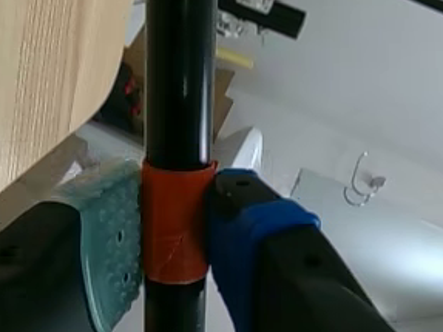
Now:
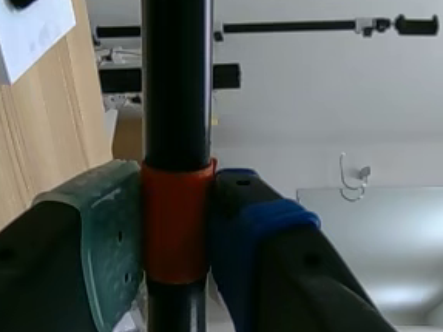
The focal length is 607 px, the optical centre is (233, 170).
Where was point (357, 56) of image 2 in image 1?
[431, 58]
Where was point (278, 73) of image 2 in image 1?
[339, 39]
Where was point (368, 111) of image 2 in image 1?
[410, 120]
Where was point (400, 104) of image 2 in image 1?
out of view
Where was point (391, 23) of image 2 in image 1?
out of view
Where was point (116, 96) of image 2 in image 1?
out of view
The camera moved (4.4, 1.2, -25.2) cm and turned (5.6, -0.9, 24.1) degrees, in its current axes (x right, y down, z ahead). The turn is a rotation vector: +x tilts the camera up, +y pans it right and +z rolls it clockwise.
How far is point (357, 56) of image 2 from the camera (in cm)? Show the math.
In image 1: (431, 58)
Lens distortion: small
With the camera's turn undone = (431, 58) rotated by (-5.6, 0.9, -24.1) degrees = (387, 45)
Disparity in x = 387 - 357 = 30 px
Pixels from centre = 387 - 233 = 154 px
Depth = (focal length * move right - pixels from centre * move ahead) / disparity = (607 * 4.4 - 154 * (-25.2)) / 30 = (2670.8 - (-3880.8)) / 30 = 6551.6 / 30 = 218.4 cm
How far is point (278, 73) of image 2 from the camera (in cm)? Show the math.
In image 1: (339, 39)
Lens distortion: small
With the camera's turn undone = (339, 39) rotated by (-5.6, 0.9, -24.1) degrees = (297, 65)
Disparity in x = 297 - 278 = 19 px
Pixels from centre = 297 - 233 = 64 px
Depth = (focal length * move right - pixels from centre * move ahead) / disparity = (607 * 4.4 - 64 * (-25.2)) / 19 = (2670.8 - (-1612.8)) / 19 = 4283.6 / 19 = 225.5 cm
